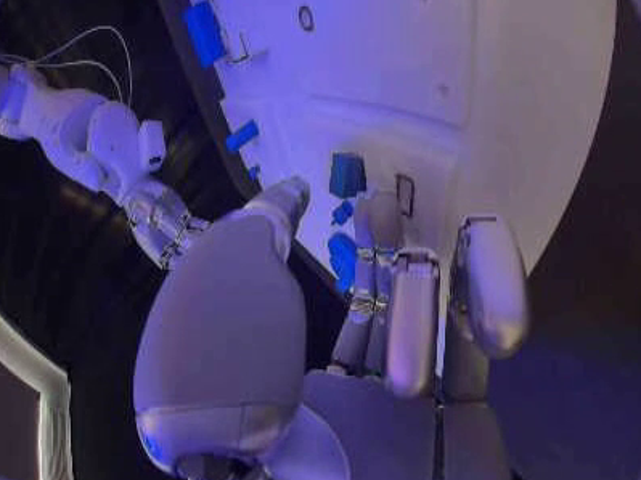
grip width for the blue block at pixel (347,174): 2 cm
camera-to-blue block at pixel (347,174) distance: 13 cm
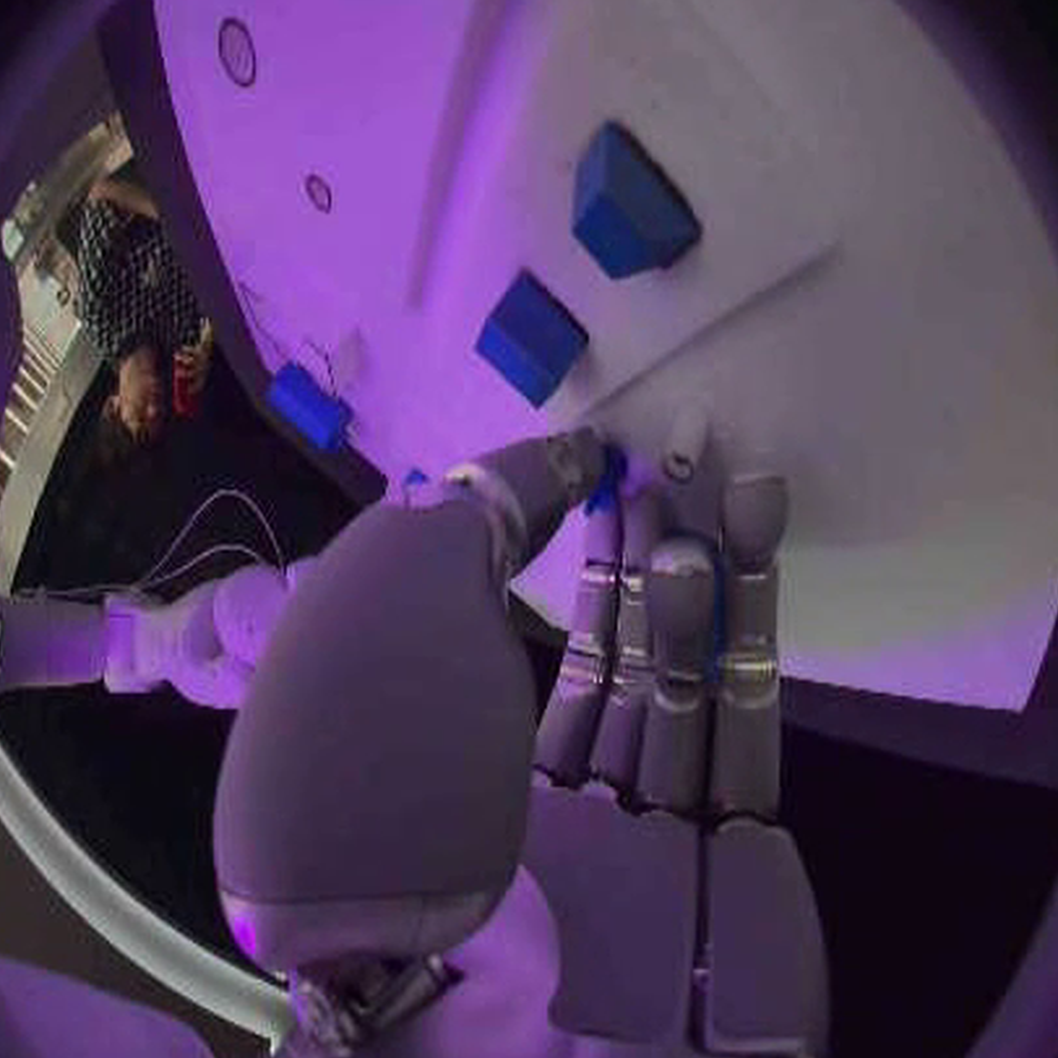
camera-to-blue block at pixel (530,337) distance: 8 cm
